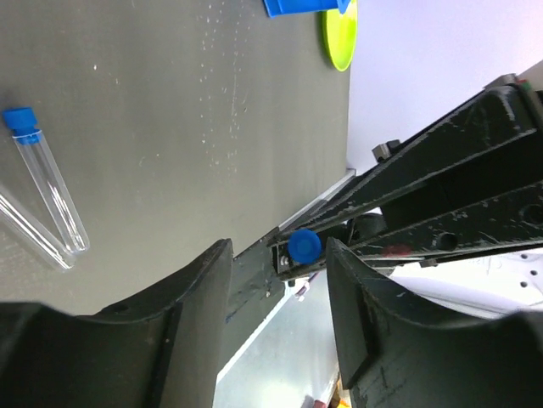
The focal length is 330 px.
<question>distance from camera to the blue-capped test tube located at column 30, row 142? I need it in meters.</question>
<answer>In this image, the depth of the blue-capped test tube located at column 30, row 142 is roughly 0.168 meters.</answer>
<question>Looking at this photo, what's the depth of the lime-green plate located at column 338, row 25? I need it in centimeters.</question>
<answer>Looking through the camera, the lime-green plate located at column 338, row 25 is about 53.5 centimeters away.</answer>
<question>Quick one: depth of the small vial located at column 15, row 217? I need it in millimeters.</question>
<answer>The estimated depth of the small vial located at column 15, row 217 from the camera is 172 millimeters.</answer>
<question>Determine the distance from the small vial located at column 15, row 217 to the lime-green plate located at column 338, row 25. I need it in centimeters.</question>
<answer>The 3D distance between the small vial located at column 15, row 217 and the lime-green plate located at column 338, row 25 comes to 52.6 centimeters.</answer>
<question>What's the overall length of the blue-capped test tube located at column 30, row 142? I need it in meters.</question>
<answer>The length of the blue-capped test tube located at column 30, row 142 is about 0.090 meters.</answer>
